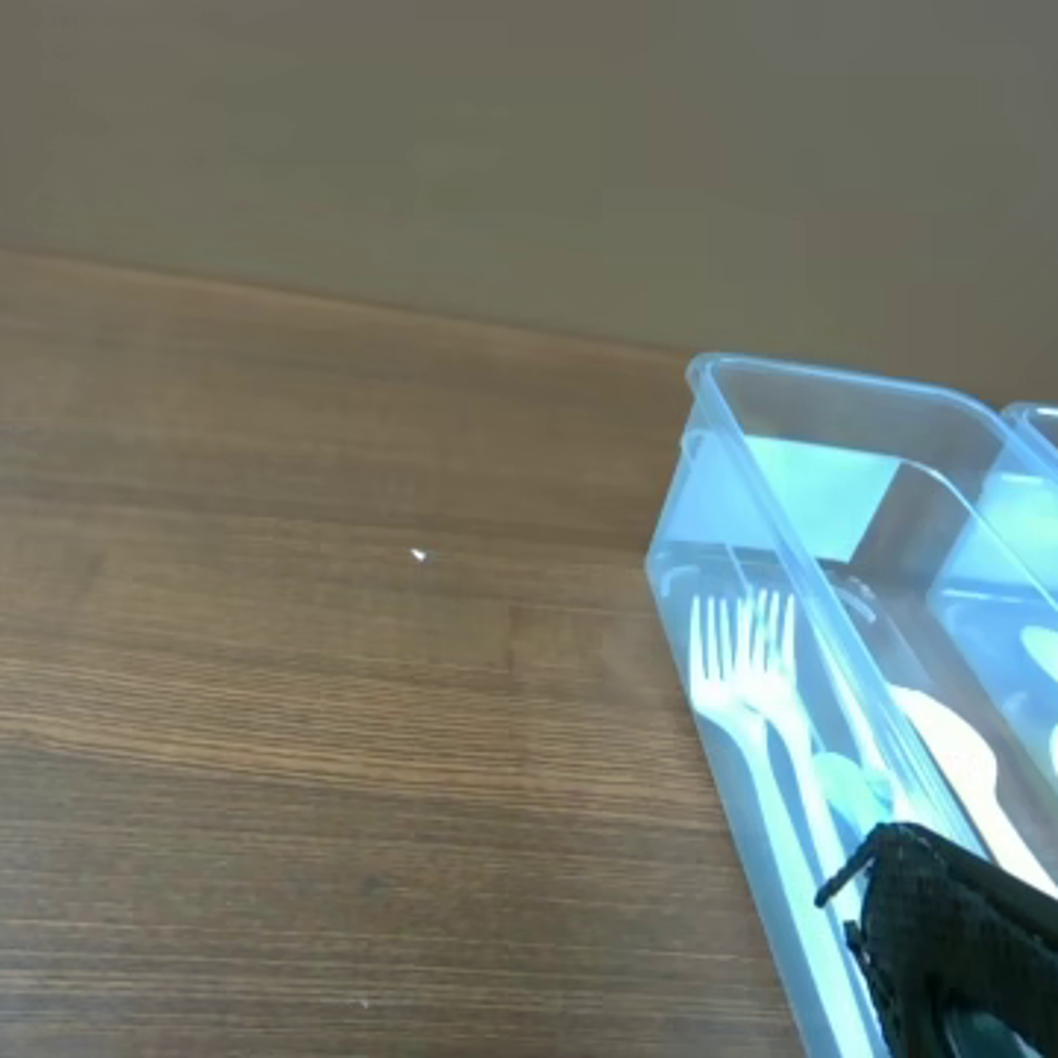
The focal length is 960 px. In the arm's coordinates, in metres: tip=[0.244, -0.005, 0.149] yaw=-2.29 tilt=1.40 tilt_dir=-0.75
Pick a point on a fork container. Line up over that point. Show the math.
Fork container: pixel (724, 633)
Where the gripper would land: below the image
Error right in the image: about 0.132 m
Error up in the image: about 0.195 m
Image right, in the arm's axes = (cos(yaw), sin(yaw)) = (cos(-2.29), sin(-2.29)) = (-0.659, -0.752)
Image up, in the arm's axes = (-sin(yaw), cos(yaw)) = (0.752, -0.659)
Move = error right * image right + error up * image up = 0.132 * (-0.659, -0.752) + 0.195 * (0.752, -0.659) = (0.060, -0.228) m
Target = tip + move = (0.244, -0.005) + (0.060, -0.228) = (0.304, -0.233) m
Length of the move = sqrt(0.060^2 + (-0.228)^2) = 0.236 m
Lined up to begin with (within 0.02 m)? 0.236 >= 0.02, so no
